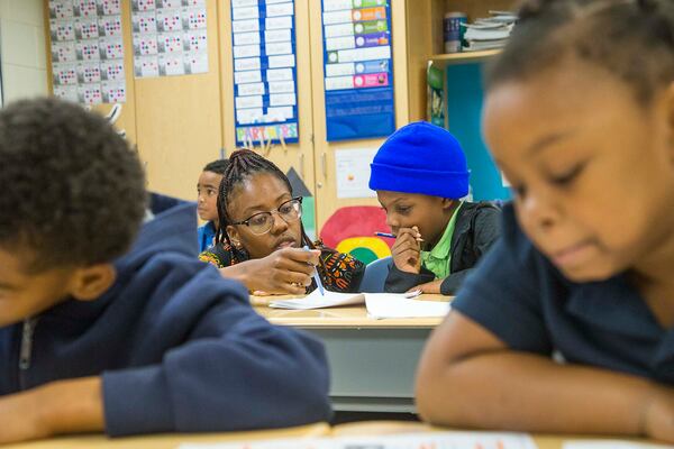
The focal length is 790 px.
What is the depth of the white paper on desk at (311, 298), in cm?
209.4
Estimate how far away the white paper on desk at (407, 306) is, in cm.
193.5
